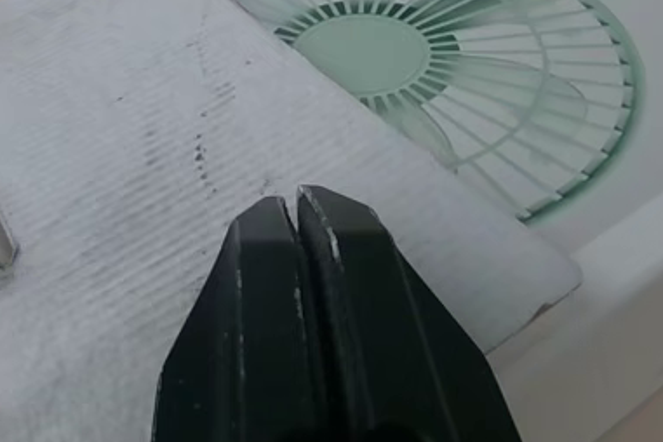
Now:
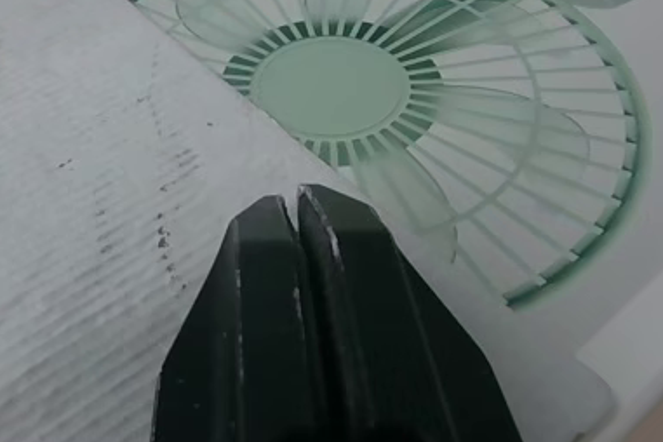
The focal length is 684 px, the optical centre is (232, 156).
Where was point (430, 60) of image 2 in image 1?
[452, 35]
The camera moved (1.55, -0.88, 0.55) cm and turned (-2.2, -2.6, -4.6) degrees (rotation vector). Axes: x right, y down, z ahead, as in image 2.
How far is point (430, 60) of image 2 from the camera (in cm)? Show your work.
Match in image 1: (452, 35)
Lens distortion: small
With the camera's turn undone = (452, 35) rotated by (2.2, 2.6, 4.6) degrees = (499, 25)
Disparity in x = 499 − 430 = 69 px
Pixels from centre = 499 − 232 = 267 px
Depth = (focal length × move right − pixels from centre × move ahead) / disparity = (684 × 1.55 − 267 × 0.55) / 69 = (1060.2 − 146.85) / 69 = 913.35 / 69 = 13.2 cm
